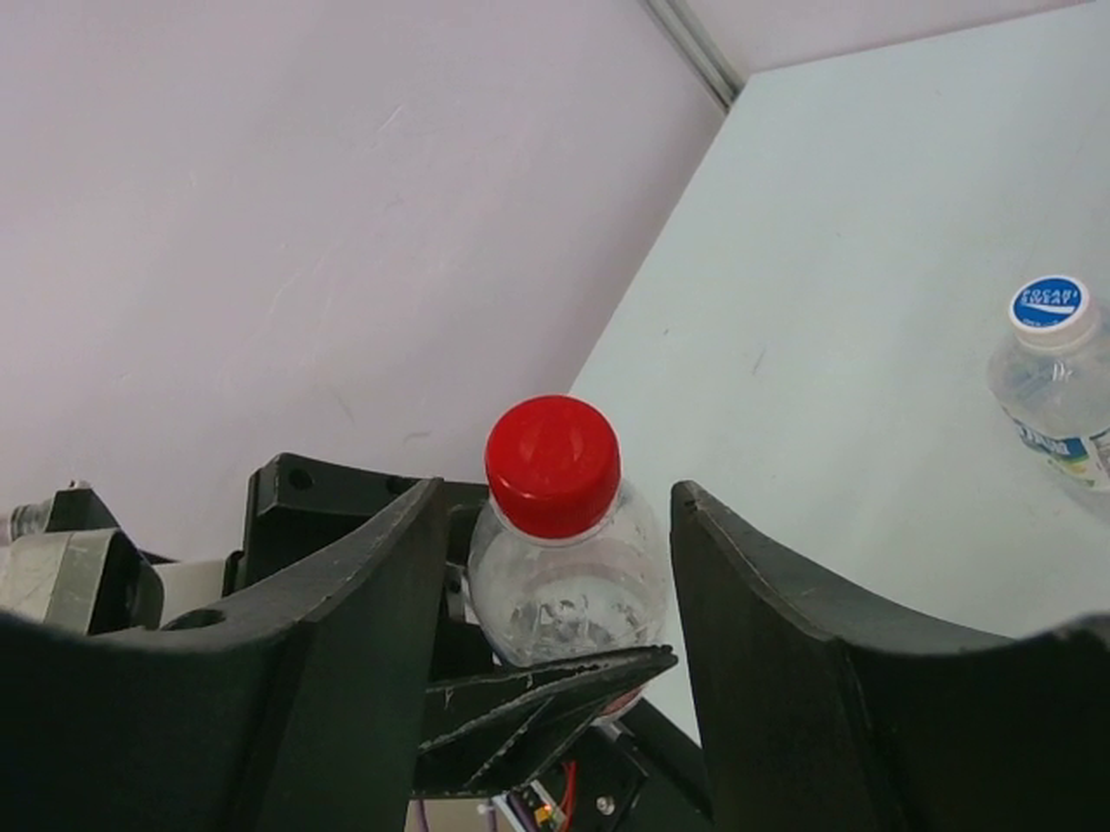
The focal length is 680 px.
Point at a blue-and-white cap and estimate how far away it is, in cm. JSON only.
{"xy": [1048, 307], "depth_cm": 28.4}
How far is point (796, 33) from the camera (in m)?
0.778
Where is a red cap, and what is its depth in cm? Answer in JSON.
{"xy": [552, 465], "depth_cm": 15.4}
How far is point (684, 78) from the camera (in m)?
0.874
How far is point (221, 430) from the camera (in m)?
0.682
